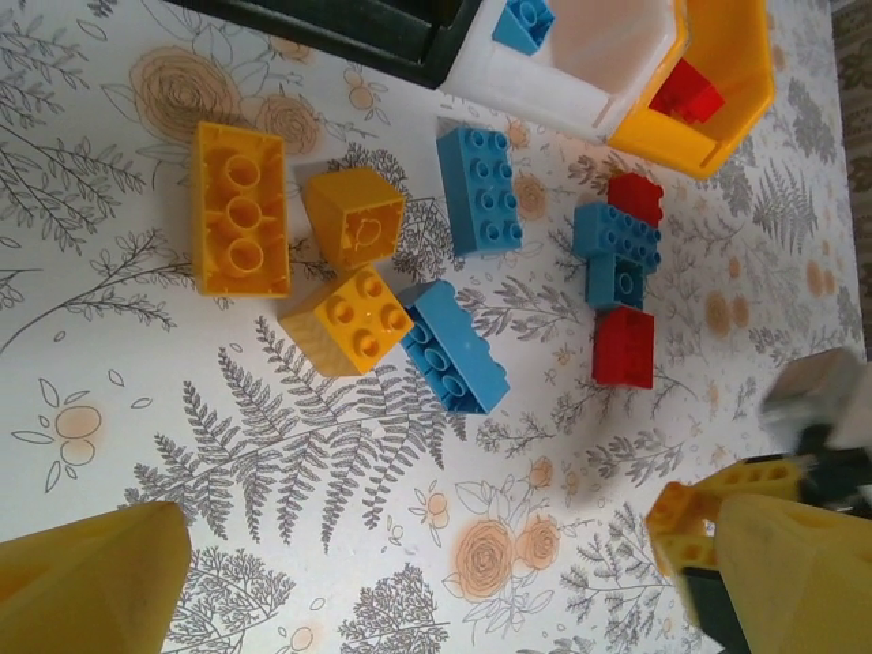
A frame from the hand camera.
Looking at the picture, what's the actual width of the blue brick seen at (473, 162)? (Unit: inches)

1.4

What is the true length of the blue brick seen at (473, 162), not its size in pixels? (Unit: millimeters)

62

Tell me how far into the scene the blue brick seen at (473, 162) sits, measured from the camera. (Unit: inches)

10.5

